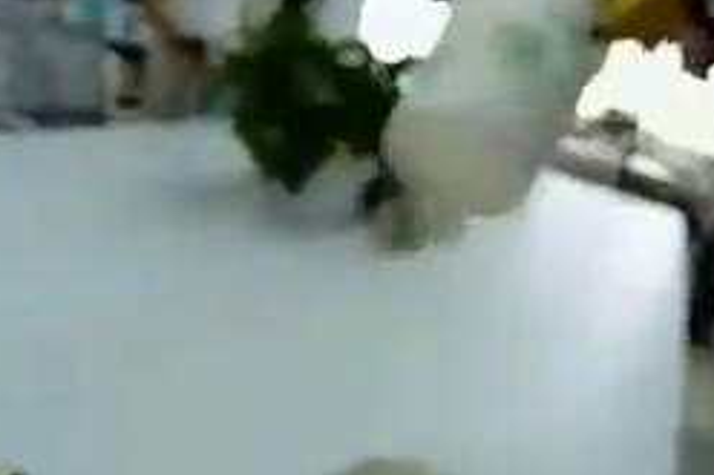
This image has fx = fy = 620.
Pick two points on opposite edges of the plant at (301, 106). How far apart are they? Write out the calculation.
Real size ≈ 22.2 cm
Endpoints: (250, 153), (365, 49)
Size in pixels = √((365 − 250)² + (153 − 49)²) = 155 px
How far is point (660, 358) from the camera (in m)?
0.682
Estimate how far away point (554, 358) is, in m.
0.638
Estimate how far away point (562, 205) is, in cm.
150.1
